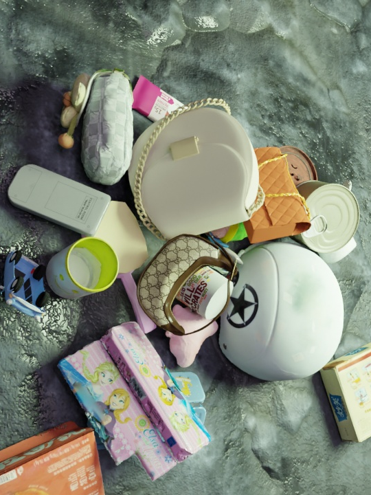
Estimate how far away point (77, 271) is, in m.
0.927
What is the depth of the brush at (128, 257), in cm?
104.2
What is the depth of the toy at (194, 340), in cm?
107.5
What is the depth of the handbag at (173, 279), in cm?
100.7
